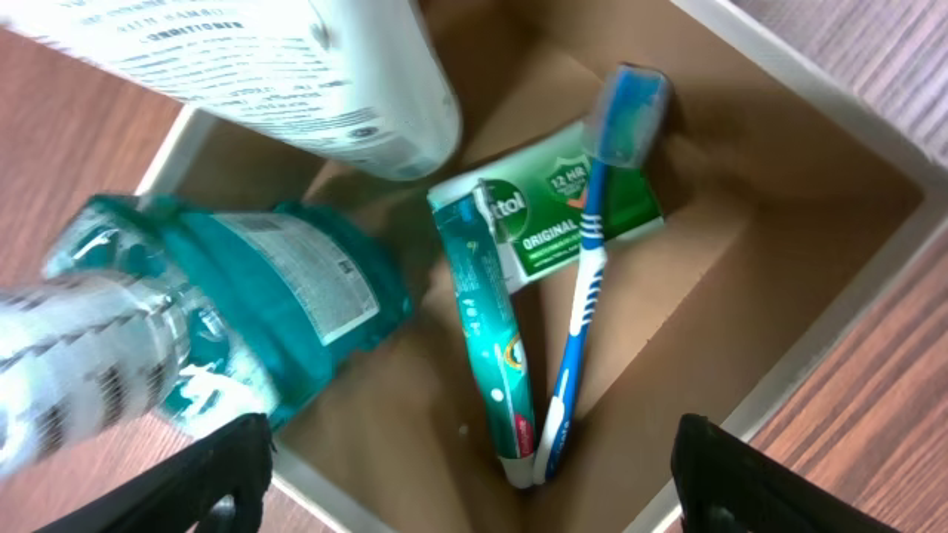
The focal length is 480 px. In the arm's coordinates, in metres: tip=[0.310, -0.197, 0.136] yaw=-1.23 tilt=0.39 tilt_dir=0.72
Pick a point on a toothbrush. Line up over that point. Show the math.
Toothbrush: pixel (585, 282)
Where the gripper would land: (511, 326)
Gap right in the picture ≈ 0.030 m
Gap up in the picture ≈ 0.019 m
Picture right, in the arm's axes = (cos(yaw), sin(yaw)) = (cos(-1.23), sin(-1.23)) = (0.334, -0.942)
Picture up, in the arm's axes = (-sin(yaw), cos(yaw)) = (0.942, 0.334)
Move = gap right × picture right + gap up × picture up = 0.030 × (0.334, -0.942) + 0.019 × (0.942, 0.334) = (0.028, -0.022) m
New position = tip + move = (0.310, -0.197) + (0.028, -0.022) = (0.338, -0.219) m
Distance to move = √(0.028² + (-0.022)²) = 0.036 m
Lined up before moving (within 0.02 m)? 0.036 ≥ 0.02, so no
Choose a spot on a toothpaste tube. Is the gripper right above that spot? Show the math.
Toothpaste tube: pixel (489, 341)
Where the gripper would land: (511, 326)
Gap right in the picture ≈ -0.008 m
Gap up in the picture ≈ -0.006 m
Picture right, in the arm's axes = (cos(yaw), sin(yaw)) = (cos(-1.23), sin(-1.23)) = (0.334, -0.942)
Picture up, in the arm's axes = (-sin(yaw), cos(yaw)) = (0.942, 0.334)
Move = gap right × picture right + gap up × picture up = -0.008 × (0.334, -0.942) + (-0.006) × (0.942, 0.334) = (-0.008, 0.006) m
New position = tip + move = (0.310, -0.197) + (-0.008, 0.006) = (0.302, -0.191) m
Distance to move = √((-0.008)² + 0.006²) = 0.010 m
Lined up (within 0.02 m)? 0.010 < 0.02, so yes
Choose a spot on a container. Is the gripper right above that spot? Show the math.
Container: pixel (741, 282)
Where the gripper would land: (511, 326)
Gap right in the picture ≈ 0.090 m
Gap up in the picture ≈ 0.021 m
Picture right, in the arm's axes = (cos(yaw), sin(yaw)) = (cos(-1.23), sin(-1.23)) = (0.334, -0.942)
Picture up, in the arm's axes = (-sin(yaw), cos(yaw)) = (0.942, 0.334)
Move = gap right × picture right + gap up × picture up = 0.090 × (0.334, -0.942) + 0.021 × (0.942, 0.334) = (0.050, -0.078) m
New position = tip + move = (0.310, -0.197) + (0.050, -0.078) = (0.360, -0.275) m
Distance to move = √(0.050² + (-0.078)²) = 0.093 m
Lined up (within 0.02 m)? 0.093 ≥ 0.02, so no
